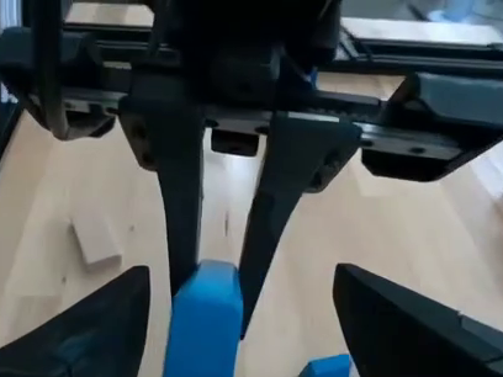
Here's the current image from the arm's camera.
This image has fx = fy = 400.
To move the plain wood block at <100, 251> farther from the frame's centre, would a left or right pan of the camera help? right
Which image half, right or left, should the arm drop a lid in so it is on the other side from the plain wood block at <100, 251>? right
